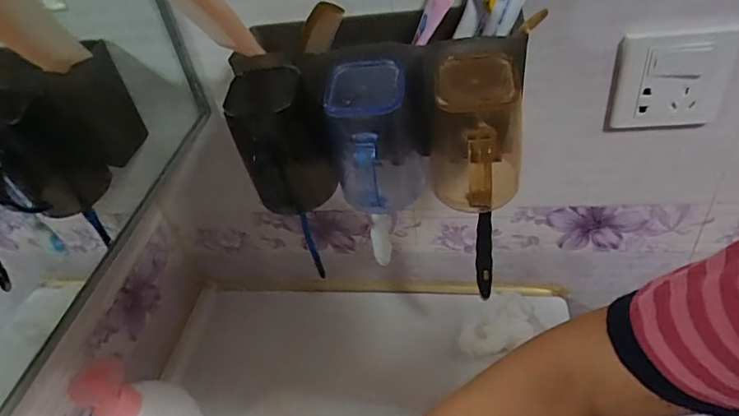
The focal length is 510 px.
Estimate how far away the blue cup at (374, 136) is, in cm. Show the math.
Opposite edges: (357, 61), (390, 213)
Actual span: about 12.3 cm
Apparent span = sqrt((390 - 357)^2 + (213 - 61)^2) = 156 px
Distance from the camera = focal length * actual span / apparent span = 510 * 12.3 / 156 = 40.2 cm
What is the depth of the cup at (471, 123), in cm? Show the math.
Opposite edges: (476, 53), (476, 212)
Actual span: about 12.0 cm
Apparent span = 212 - 53 = 159 px
Distance from the camera = focal length * actual span / apparent span = 510 * 12.0 / 159 = 38.5 cm
